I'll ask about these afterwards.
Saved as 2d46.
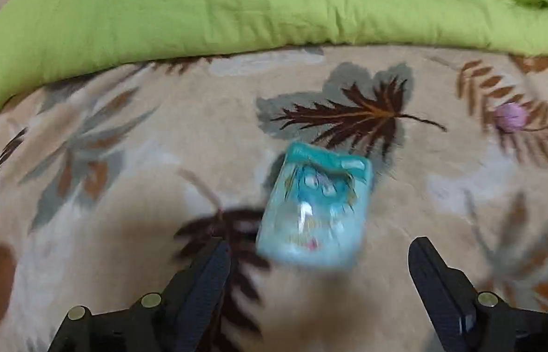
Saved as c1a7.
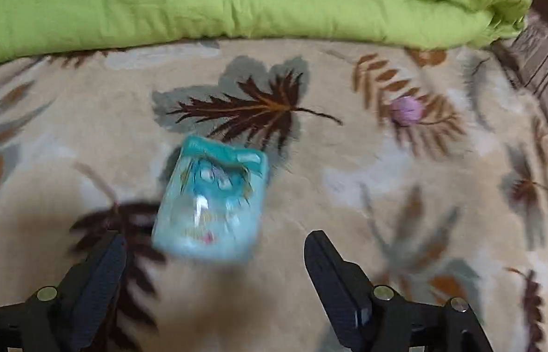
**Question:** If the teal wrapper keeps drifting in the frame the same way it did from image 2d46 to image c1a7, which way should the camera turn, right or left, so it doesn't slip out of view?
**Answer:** Left.

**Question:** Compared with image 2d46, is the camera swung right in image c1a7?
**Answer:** Yes.

